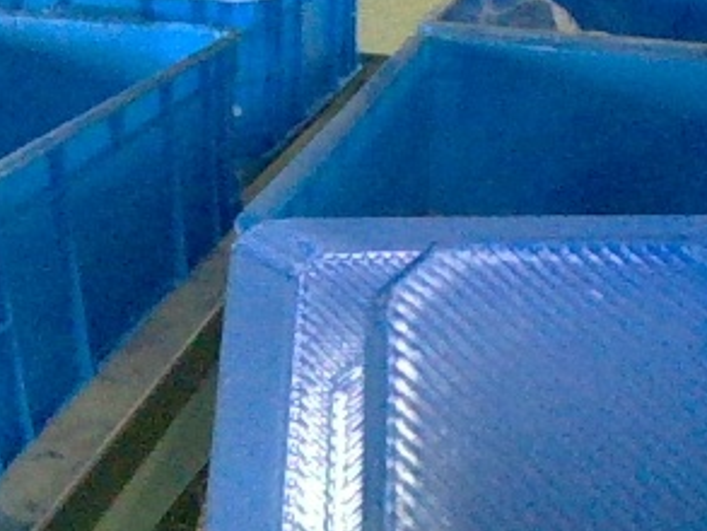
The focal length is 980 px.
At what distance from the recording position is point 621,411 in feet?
0.206

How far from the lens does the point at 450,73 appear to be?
2.605 feet

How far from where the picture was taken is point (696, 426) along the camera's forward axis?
6.3cm

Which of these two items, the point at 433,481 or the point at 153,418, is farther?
the point at 153,418

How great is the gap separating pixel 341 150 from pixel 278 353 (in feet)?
1.586

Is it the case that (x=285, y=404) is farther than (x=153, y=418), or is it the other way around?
(x=153, y=418)

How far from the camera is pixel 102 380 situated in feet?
1.974

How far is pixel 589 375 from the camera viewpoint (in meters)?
0.064

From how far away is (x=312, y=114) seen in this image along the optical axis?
1112 millimetres

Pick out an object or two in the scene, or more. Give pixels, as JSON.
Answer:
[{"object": "empty blue bin", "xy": [618, 165]}]

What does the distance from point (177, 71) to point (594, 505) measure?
651 mm

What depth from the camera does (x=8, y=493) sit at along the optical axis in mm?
514

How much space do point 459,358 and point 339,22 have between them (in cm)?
117.8

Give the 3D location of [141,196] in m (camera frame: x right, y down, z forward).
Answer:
(-0.141, -0.047, 0.659)

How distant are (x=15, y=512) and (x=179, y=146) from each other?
29.6cm

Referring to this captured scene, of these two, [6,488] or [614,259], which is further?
[6,488]

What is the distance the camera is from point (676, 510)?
6.1 cm

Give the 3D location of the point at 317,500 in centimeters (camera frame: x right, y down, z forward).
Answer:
(-0.2, 1.5, 6.3)
